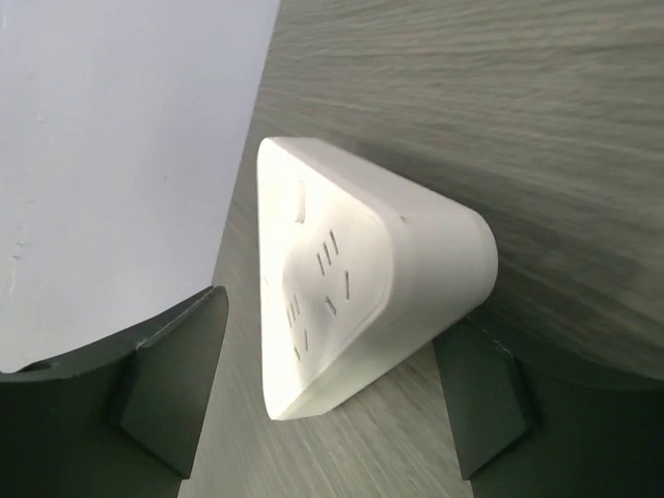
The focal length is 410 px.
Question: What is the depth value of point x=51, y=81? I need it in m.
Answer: 0.334 m

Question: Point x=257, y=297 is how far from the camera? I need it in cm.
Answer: 30.0 cm

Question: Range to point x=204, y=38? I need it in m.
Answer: 0.371 m

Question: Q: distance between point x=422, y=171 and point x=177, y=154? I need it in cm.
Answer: 30.8 cm

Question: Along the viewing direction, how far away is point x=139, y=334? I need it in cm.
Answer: 9.5 cm

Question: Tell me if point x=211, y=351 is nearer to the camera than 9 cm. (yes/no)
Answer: No

